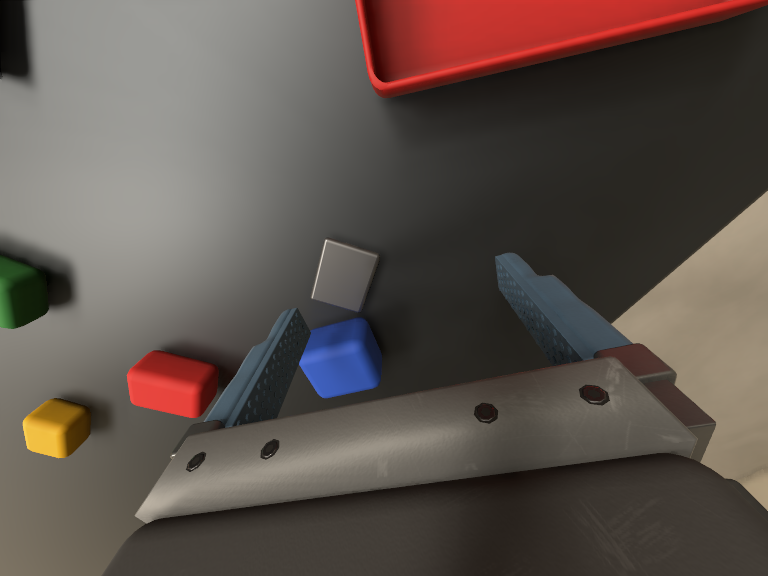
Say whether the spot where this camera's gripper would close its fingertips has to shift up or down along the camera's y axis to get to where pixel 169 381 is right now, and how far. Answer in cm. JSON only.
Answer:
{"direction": "down", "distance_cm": 7.2}

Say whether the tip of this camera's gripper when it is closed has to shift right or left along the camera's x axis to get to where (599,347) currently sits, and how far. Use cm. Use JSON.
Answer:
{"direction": "right", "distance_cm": 5.4}

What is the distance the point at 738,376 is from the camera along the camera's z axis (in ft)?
4.573

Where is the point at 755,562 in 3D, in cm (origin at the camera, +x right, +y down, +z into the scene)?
(4.3, 3.1, 3.2)

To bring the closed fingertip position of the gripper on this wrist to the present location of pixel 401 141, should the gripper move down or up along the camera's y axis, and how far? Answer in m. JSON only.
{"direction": "up", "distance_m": 0.094}

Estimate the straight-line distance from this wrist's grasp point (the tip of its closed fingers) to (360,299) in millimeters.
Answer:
64

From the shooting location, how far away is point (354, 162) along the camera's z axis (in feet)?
0.564

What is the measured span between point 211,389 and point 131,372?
0.060 meters

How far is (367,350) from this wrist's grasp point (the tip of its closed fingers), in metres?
0.065

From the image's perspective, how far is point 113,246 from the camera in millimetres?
203

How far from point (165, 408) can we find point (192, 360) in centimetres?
4.4

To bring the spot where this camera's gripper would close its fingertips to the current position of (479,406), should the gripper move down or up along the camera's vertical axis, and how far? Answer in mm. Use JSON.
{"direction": "down", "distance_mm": 20}

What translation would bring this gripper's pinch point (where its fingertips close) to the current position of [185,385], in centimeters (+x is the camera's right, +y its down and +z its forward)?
(-17.2, 7.6, 7.5)

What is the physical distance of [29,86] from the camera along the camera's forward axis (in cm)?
15.6

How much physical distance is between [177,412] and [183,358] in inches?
1.83

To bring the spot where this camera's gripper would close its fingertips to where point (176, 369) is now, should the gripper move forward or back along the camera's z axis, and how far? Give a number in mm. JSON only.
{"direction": "forward", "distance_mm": 82}

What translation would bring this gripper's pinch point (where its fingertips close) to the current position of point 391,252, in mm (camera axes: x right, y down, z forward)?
(-1, -31, 46)

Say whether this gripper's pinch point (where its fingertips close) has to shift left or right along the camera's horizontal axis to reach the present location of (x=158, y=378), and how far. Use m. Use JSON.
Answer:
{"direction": "left", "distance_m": 0.192}

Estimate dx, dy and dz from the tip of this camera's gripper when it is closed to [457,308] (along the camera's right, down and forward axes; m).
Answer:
(0.053, 0.011, 0.069)

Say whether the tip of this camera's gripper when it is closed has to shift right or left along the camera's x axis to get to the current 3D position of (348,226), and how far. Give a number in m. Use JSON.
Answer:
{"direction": "left", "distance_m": 0.031}
